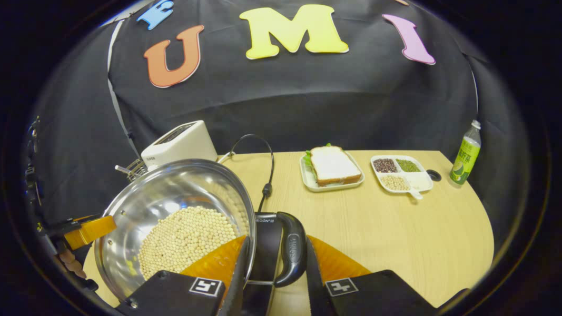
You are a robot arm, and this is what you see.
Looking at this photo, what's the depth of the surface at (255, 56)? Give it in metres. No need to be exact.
It's roughly 0.50 metres from the lens.
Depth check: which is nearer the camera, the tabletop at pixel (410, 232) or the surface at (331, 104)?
It looks like the tabletop at pixel (410, 232) is nearer.
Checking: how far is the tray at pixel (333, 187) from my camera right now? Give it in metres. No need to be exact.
I'd estimate 0.36 metres.
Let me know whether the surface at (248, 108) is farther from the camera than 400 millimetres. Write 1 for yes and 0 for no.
1
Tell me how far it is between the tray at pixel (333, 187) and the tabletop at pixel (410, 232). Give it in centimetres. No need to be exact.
Somewhere around 21 centimetres.
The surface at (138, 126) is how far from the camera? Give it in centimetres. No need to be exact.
I'd say 55 centimetres.
